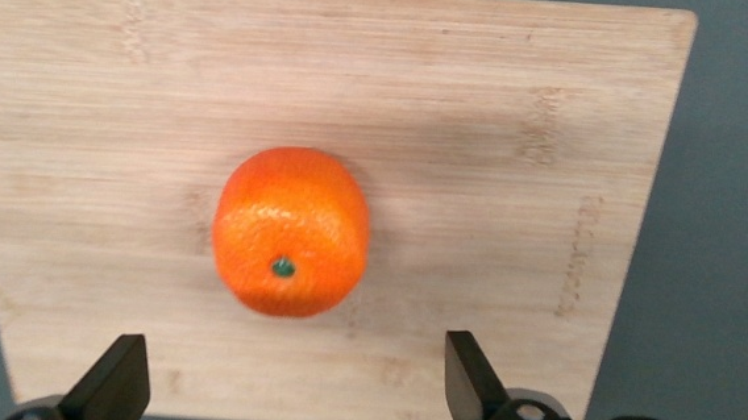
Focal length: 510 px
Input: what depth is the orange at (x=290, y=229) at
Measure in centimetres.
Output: 19.2 cm.
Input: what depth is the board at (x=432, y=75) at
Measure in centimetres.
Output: 22.3 cm.
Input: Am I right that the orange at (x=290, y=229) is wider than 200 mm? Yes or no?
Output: No.
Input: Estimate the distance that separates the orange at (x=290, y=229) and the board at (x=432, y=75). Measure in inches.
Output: 3.6 in.
